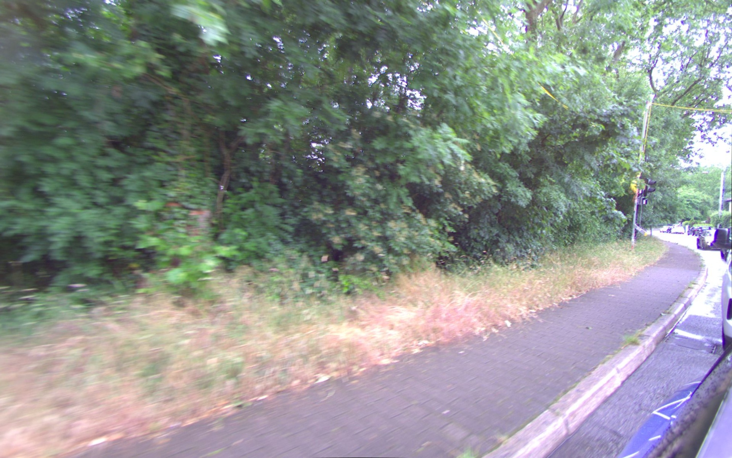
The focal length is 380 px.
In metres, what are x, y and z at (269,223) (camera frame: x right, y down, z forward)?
(-1.16, -0.02, 4.79)

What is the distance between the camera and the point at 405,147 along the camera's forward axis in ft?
15.4

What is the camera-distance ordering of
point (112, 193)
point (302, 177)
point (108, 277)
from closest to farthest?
point (112, 193) → point (108, 277) → point (302, 177)

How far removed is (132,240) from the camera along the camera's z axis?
147 inches

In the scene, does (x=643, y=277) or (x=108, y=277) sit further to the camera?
(x=643, y=277)

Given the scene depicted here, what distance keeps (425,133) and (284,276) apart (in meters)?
2.34

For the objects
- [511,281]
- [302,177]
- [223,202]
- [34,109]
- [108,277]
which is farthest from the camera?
[511,281]

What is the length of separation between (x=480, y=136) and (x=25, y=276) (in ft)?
21.4

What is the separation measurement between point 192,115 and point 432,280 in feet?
15.1

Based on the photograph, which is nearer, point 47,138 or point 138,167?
point 47,138

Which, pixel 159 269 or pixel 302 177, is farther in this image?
pixel 302 177

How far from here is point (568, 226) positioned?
12.9m

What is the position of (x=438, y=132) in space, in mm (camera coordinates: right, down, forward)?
(831, -958, 4089)

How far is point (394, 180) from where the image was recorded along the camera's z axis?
714 centimetres

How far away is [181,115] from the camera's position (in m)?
4.30

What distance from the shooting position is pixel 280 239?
5.24m

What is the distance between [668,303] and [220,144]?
7.74 m

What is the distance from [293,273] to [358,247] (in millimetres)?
1490

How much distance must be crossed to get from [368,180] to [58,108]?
10.8ft

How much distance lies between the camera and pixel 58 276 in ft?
12.0

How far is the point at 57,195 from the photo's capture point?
3.35m

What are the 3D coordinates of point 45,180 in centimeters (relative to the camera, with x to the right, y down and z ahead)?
(-275, -37, 329)

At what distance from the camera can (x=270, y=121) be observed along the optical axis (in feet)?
12.7
